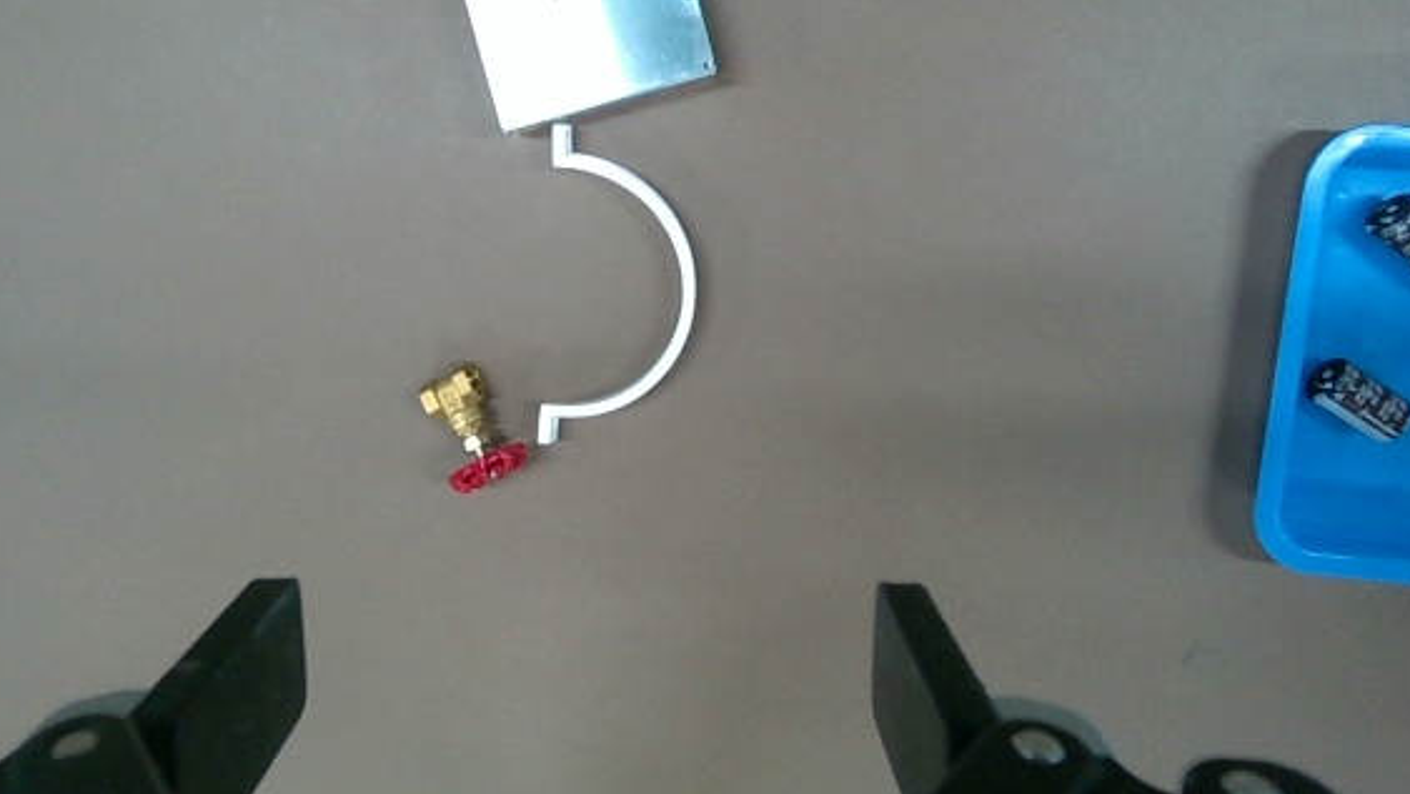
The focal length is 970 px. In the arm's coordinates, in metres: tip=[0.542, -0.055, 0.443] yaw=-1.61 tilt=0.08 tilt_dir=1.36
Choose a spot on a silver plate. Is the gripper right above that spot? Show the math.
Silver plate: at (587, 18)
Where the gripper would land: (688, 318)
Gap right in the picture: about -0.054 m
Gap up in the picture: about 0.176 m
Picture right, in the arm's axes = (cos(yaw), sin(yaw)) = (cos(-1.61), sin(-1.61)) = (-0.039, -0.999)
Picture up, in the arm's axes = (-sin(yaw), cos(yaw)) = (0.999, -0.039)
Move = gap right * picture right + gap up * picture up = -0.054 * (-0.039, -0.999) + 0.176 * (0.999, -0.039) = (0.178, 0.047) m
Target = tip + move = (0.542, -0.055) + (0.178, 0.047) = (0.720, -0.008) m
Distance to move = sqrt(0.178^2 + 0.047^2) = 0.184 m
Lined up (within 0.02 m)? 0.184 >= 0.02, so no
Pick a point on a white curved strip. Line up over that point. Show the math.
White curved strip: at (567, 159)
Where the gripper would land: (688, 318)
Gap right in the picture: about -0.071 m
Gap up in the picture: about 0.097 m
Picture right, in the arm's axes = (cos(yaw), sin(yaw)) = (cos(-1.61), sin(-1.61)) = (-0.039, -0.999)
Picture up, in the arm's axes = (-sin(yaw), cos(yaw)) = (0.999, -0.039)
Move = gap right * picture right + gap up * picture up = -0.071 * (-0.039, -0.999) + 0.097 * (0.999, -0.039) = (0.100, 0.067) m
Target = tip + move = (0.542, -0.055) + (0.100, 0.067) = (0.642, 0.012) m
Distance to move = sqrt(0.100^2 + 0.067^2) = 0.120 m
Lined up before moving (within 0.02 m)? 0.120 >= 0.02, so no
